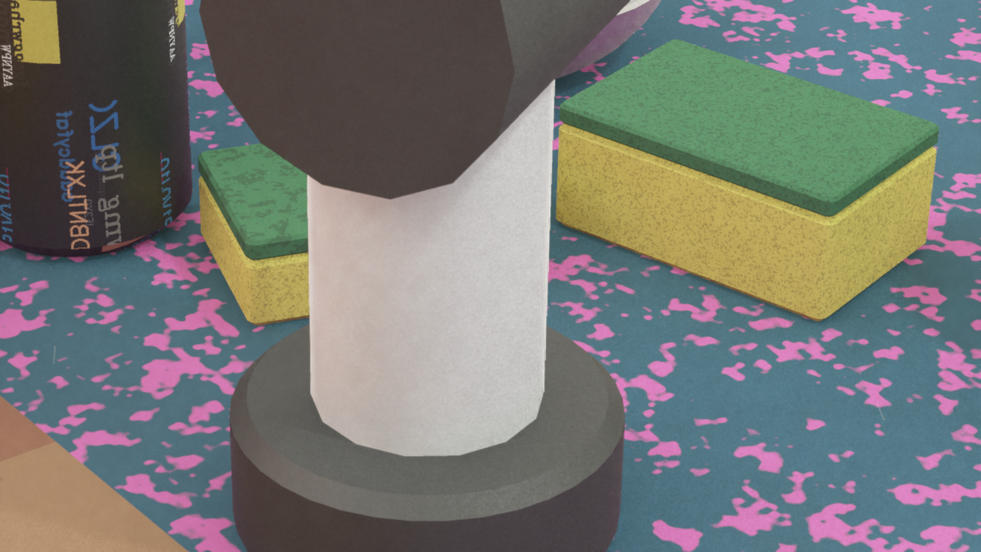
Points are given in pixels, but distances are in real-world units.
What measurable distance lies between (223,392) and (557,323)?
0.310 feet

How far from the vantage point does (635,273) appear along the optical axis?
2.399 feet

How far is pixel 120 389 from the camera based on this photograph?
673mm

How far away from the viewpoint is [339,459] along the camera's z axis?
0.585 m

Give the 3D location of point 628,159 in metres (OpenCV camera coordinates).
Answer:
(0.038, -0.032, 0.727)

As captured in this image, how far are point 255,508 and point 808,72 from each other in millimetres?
319

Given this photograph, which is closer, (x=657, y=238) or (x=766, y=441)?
(x=766, y=441)

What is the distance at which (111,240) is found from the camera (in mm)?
726

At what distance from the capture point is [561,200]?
2.456ft

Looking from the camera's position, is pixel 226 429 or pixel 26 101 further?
pixel 26 101

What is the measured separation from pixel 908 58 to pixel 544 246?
0.308 m

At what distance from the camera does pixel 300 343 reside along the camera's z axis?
628 mm

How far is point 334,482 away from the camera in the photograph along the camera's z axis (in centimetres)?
57.7

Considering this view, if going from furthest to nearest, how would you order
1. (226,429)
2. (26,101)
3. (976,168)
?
(976,168) → (26,101) → (226,429)

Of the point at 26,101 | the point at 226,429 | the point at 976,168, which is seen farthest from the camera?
the point at 976,168

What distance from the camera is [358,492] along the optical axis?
575 millimetres

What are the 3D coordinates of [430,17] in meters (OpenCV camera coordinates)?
(-0.012, -0.051, 0.517)

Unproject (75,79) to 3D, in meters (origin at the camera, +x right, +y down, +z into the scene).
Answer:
(-0.111, -0.052, 0.700)

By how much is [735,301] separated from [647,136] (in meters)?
0.051

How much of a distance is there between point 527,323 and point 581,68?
25.3 cm

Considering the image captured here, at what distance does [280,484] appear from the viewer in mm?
583

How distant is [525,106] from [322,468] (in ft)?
0.332

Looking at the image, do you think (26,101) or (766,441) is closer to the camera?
(766,441)
